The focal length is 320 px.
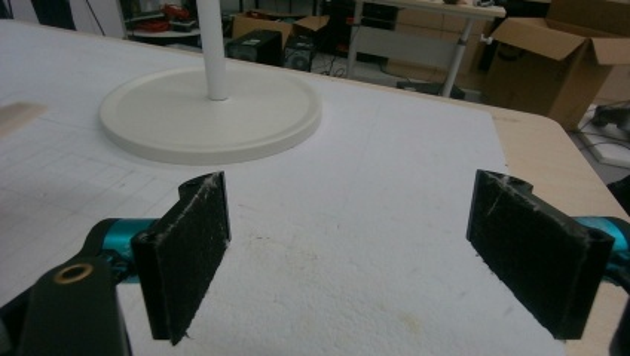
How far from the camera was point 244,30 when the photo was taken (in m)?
2.476

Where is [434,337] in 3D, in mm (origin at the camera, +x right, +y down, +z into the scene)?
(55, 74, 148)

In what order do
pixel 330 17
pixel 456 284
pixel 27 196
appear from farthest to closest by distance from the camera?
pixel 330 17
pixel 27 196
pixel 456 284

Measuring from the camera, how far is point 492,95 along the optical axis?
2084mm

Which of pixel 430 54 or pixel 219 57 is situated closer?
pixel 219 57

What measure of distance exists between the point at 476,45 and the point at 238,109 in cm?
234.7

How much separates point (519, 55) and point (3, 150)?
2.238m

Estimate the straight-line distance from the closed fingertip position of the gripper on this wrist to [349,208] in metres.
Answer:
0.107

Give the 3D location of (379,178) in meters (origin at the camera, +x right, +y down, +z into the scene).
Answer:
(0.050, 0.001, 0.248)

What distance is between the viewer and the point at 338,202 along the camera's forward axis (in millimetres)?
221

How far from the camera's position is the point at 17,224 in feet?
0.603

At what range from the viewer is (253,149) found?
25.1 cm

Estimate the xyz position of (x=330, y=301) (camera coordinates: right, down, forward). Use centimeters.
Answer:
(0.8, 6.2, 15.9)

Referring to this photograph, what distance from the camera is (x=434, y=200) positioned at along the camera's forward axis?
232 mm

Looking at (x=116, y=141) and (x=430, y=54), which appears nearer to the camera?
(x=116, y=141)

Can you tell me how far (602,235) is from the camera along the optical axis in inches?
2.34

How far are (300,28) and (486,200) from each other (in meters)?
2.571

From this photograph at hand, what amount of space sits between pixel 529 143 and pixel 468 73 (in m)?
2.211

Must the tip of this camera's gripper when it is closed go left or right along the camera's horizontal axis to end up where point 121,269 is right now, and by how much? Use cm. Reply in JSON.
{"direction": "left", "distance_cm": 5.1}

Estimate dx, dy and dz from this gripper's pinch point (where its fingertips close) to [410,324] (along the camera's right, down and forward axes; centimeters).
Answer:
(3.7, 6.3, 4.1)

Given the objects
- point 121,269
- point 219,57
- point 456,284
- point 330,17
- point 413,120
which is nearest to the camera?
point 121,269

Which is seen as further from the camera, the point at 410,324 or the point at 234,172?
the point at 234,172

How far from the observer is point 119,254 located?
0.072 meters

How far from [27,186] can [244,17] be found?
8.564 feet

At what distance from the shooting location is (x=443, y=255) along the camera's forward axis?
0.622 feet

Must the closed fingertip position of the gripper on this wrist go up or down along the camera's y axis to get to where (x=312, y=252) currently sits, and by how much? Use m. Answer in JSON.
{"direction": "down", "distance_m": 0.037}

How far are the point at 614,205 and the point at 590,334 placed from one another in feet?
0.576
